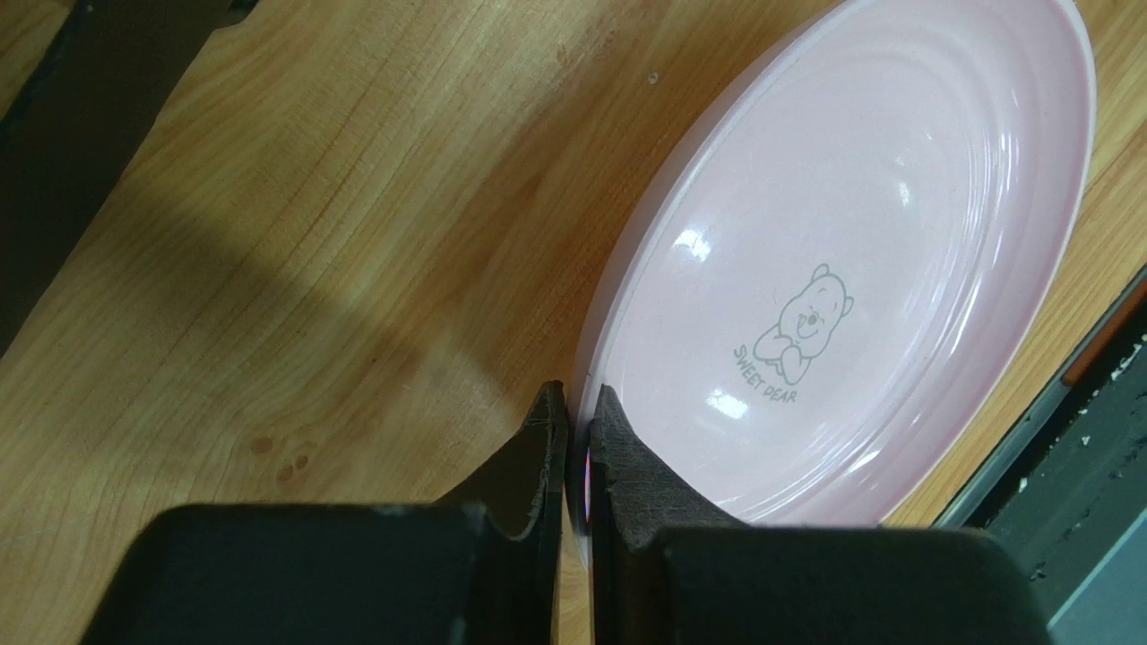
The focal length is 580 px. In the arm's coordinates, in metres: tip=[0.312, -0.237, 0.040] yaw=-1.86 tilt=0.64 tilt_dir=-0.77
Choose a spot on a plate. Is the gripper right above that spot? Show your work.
Plate: at (862, 227)
Going straight down, the gripper lands at: (546, 360)
Offset right in the image ≈ 0.095 m
Offset up in the image ≈ 0.040 m
Image right, in the arm's axes = (cos(yaw), sin(yaw)) = (cos(-1.86), sin(-1.86)) = (-0.285, -0.958)
Image up, in the arm's axes = (-sin(yaw), cos(yaw)) = (0.958, -0.285)
Move = offset right × image right + offset up × image up = 0.095 × (-0.285, -0.958) + 0.040 × (0.958, -0.285) = (0.011, -0.102) m
Goal = tip + move = (0.312, -0.237) + (0.011, -0.102) = (0.323, -0.339) m
Distance to move = √(0.011² + (-0.102)²) = 0.103 m
Lined up (within 0.02 m)? 0.103 ≥ 0.02, so no
